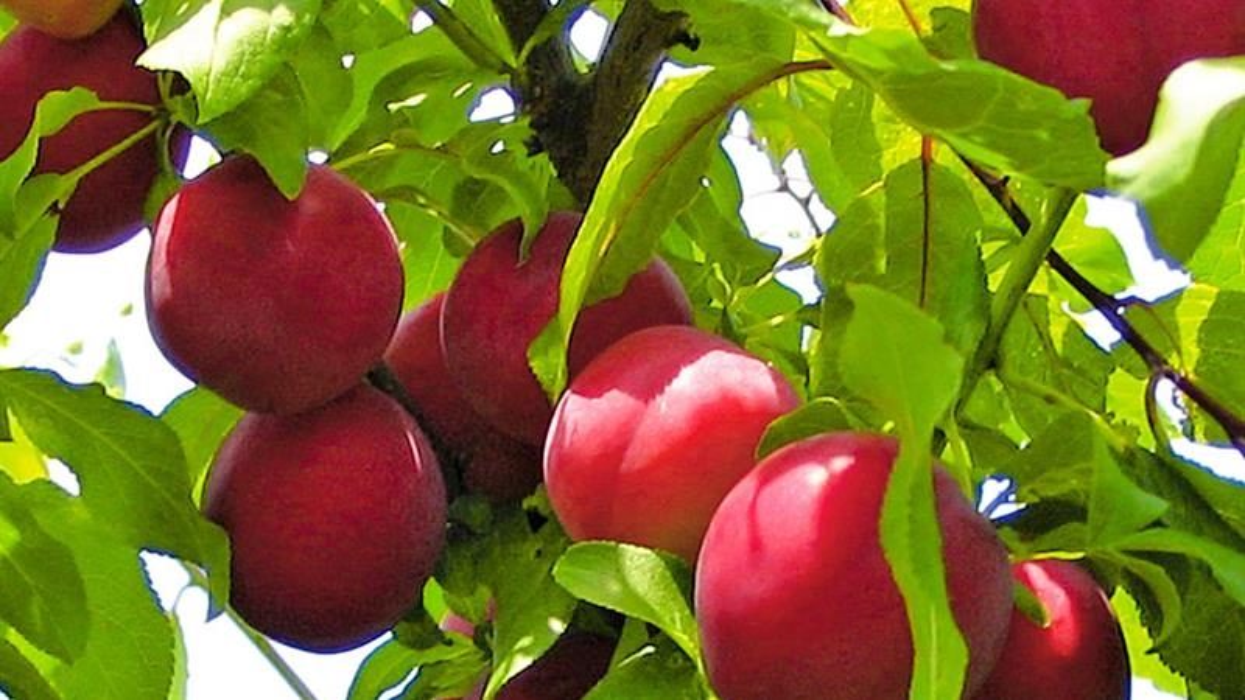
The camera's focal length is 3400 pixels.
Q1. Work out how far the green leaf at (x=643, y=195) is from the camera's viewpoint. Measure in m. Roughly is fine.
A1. ~0.66 m

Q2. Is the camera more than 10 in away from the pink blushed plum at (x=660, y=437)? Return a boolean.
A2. True

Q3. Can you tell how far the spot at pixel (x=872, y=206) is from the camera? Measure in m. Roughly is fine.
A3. ~0.72 m

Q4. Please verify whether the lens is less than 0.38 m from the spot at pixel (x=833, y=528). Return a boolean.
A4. False

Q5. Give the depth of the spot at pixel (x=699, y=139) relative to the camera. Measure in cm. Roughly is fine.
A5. ~66 cm

